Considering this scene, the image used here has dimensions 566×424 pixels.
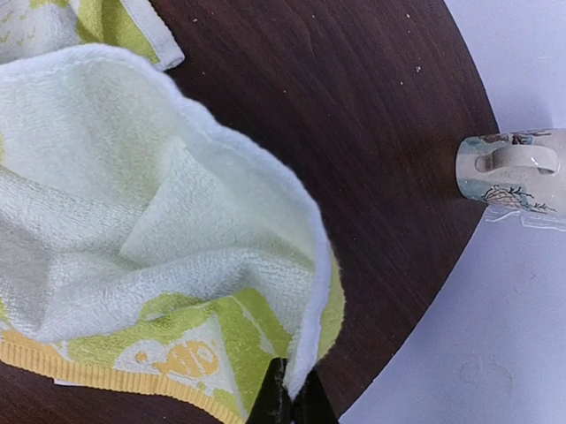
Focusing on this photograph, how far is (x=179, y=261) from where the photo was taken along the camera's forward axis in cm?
13.1

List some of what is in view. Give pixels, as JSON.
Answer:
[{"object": "patterned mug", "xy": [508, 170]}]

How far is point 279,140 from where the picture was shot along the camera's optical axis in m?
0.195

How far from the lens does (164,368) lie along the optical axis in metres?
0.157

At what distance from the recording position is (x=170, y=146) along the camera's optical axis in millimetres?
126

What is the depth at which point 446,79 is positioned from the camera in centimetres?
27.8

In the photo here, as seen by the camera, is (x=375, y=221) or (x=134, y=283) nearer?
(x=134, y=283)

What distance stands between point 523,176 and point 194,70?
0.939 feet

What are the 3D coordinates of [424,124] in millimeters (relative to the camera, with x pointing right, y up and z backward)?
(134, 83, -264)

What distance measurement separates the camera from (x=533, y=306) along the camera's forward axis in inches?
10.61

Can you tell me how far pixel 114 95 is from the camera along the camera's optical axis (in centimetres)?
11.1

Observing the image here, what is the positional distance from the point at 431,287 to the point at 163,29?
0.342m

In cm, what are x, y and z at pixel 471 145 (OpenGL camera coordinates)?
(20.3, 7.1, -28.2)

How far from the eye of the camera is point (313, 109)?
0.204 m

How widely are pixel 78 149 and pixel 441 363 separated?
40.5cm

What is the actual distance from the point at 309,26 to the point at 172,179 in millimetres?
155

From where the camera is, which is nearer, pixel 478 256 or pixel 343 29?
pixel 343 29

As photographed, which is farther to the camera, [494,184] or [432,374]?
[432,374]
